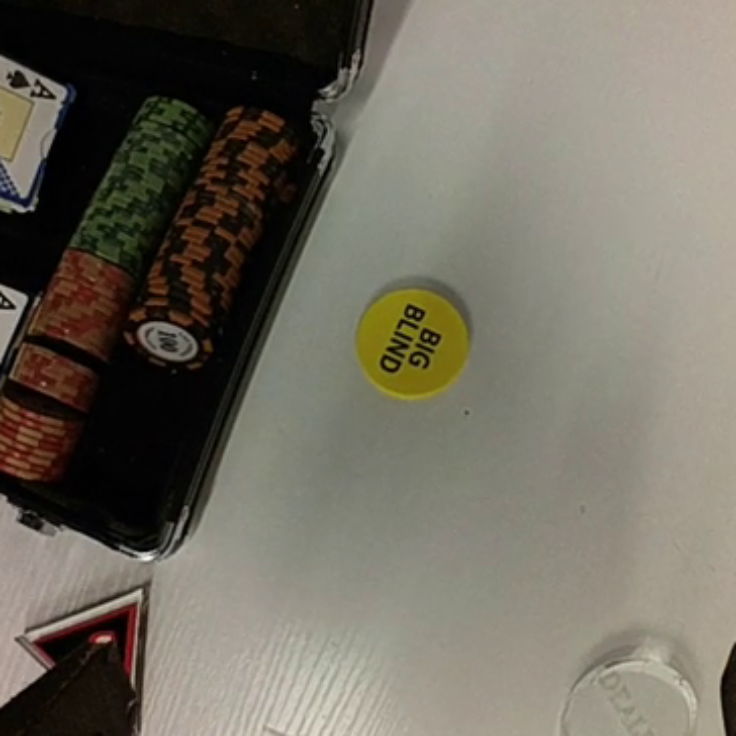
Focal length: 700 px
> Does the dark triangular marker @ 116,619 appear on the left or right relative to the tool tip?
Left
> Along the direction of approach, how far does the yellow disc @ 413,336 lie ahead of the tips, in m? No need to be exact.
0.22 m
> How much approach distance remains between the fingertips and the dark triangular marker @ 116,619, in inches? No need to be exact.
5 in
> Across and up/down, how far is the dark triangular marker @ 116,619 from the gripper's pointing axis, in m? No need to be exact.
0.13 m to the left, 0.14 m down
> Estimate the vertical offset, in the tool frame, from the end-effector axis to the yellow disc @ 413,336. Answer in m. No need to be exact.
0.05 m down
